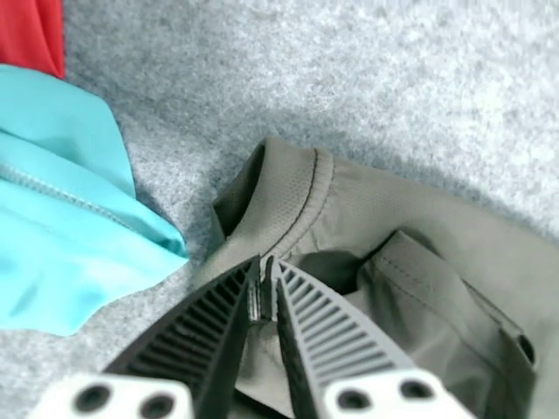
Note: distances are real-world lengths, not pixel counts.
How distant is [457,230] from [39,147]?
139mm

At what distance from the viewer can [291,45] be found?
14.5 centimetres

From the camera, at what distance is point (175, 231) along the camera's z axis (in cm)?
14.9

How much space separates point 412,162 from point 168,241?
0.10m

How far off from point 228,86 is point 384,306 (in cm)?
9.6

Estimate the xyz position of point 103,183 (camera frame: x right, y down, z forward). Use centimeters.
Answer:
(-5.4, -0.7, 12.7)

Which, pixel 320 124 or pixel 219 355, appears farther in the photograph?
pixel 320 124

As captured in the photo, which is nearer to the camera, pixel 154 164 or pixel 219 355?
pixel 219 355

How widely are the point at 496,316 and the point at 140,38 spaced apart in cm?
16.4

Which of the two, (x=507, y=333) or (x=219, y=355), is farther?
(x=507, y=333)

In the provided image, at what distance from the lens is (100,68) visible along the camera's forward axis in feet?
0.46

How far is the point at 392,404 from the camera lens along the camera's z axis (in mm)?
71

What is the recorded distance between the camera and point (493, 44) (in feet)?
0.50

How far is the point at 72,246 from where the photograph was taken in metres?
0.13

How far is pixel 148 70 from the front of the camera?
143mm

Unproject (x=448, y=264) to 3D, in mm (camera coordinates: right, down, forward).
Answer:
(59, 20, 133)

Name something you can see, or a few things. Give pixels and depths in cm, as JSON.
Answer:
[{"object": "teal garment", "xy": [61, 218], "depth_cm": 12.7}, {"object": "red garment", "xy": [30, 35], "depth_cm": 13.2}]

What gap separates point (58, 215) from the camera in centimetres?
12.6
